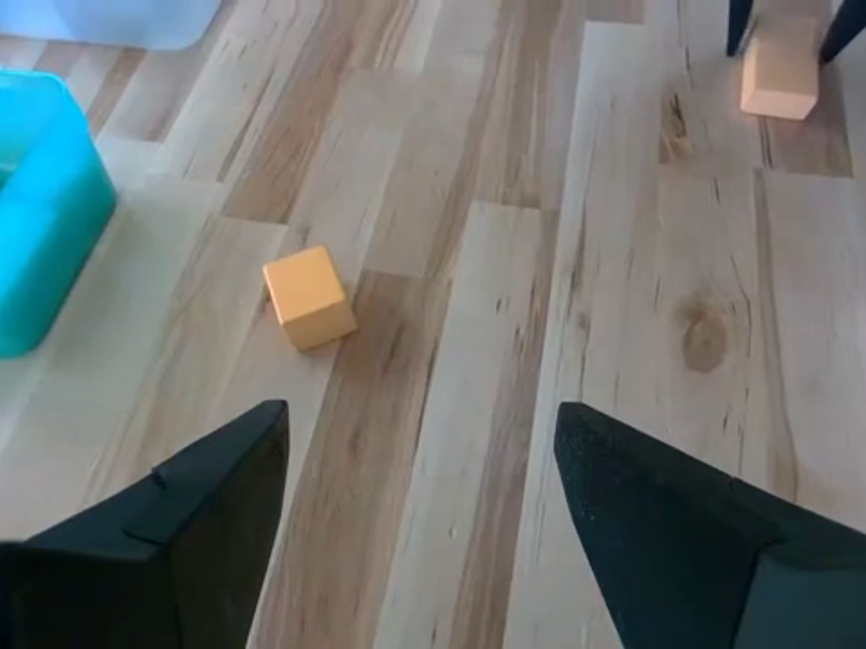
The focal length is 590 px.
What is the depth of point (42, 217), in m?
0.265
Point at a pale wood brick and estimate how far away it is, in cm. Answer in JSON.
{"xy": [782, 82], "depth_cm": 29.1}
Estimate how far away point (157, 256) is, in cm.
29.9
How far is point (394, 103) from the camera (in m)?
0.331
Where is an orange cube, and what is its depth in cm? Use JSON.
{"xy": [307, 298], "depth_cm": 24.3}
